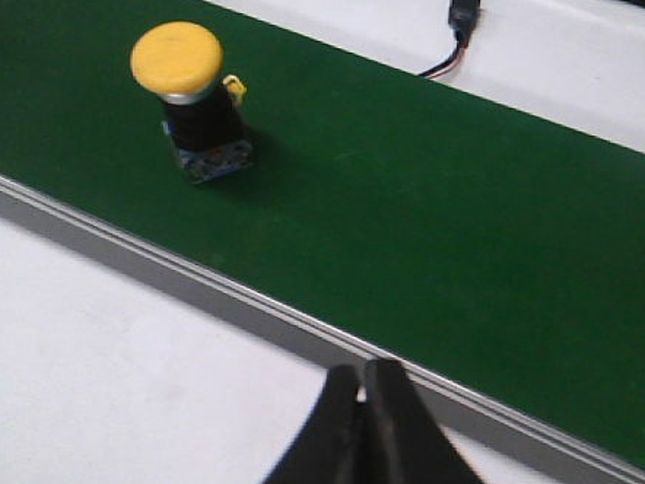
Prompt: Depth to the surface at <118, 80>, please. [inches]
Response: 15.6

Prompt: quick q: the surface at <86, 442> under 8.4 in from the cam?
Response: No.

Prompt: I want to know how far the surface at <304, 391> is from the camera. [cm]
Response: 37.6

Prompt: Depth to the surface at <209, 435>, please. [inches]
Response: 14.6

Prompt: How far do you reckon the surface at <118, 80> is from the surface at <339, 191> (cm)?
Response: 14.1

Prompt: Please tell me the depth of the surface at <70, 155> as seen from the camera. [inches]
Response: 14.7

